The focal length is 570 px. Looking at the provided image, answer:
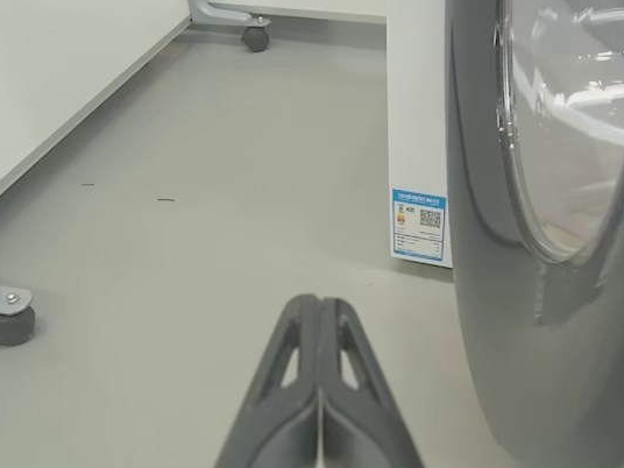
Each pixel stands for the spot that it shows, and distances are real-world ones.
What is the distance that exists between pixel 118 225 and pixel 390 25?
51.2 centimetres

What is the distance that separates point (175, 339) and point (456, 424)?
337mm

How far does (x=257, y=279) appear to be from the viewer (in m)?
0.747

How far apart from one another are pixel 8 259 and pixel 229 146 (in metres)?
0.387

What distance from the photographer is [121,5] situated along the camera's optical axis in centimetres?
102.5

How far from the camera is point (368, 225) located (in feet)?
2.673

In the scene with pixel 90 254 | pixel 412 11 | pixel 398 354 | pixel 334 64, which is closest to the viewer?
pixel 412 11

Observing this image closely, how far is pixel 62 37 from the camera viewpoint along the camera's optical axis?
0.911 m

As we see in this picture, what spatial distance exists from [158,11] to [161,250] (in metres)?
0.567

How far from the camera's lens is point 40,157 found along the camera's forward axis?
2.975 feet

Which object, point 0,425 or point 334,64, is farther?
point 334,64

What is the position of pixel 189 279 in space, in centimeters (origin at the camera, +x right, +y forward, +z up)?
(-16.0, 75.6, -6.1)

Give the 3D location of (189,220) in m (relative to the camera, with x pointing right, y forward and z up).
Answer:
(-0.180, 0.853, 0.019)

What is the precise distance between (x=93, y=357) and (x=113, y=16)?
24.83 inches

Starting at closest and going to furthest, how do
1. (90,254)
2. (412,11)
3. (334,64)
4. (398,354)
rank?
(412,11) < (398,354) < (90,254) < (334,64)

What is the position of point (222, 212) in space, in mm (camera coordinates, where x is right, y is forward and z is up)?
(-132, 861, 31)

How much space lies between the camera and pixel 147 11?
109.5cm

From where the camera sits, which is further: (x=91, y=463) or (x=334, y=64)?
(x=334, y=64)

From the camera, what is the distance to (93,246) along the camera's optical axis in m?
0.821

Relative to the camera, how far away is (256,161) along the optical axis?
0.956 metres

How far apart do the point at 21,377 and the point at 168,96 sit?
0.656 metres

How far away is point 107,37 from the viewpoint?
1.007 metres
